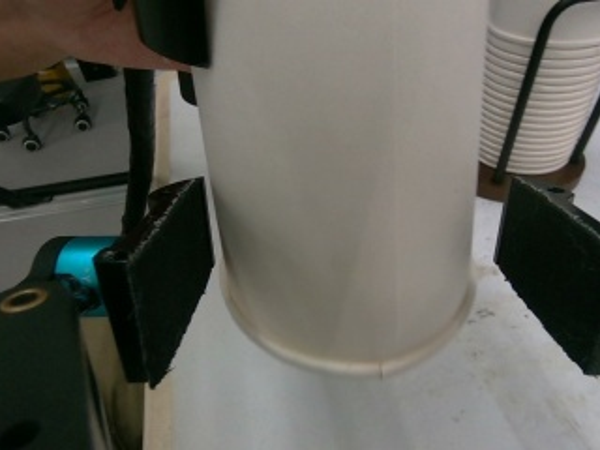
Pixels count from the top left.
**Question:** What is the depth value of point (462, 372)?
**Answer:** 188 mm

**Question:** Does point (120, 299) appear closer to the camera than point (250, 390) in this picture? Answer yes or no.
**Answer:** Yes

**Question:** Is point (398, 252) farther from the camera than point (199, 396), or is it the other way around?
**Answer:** Point (199, 396)

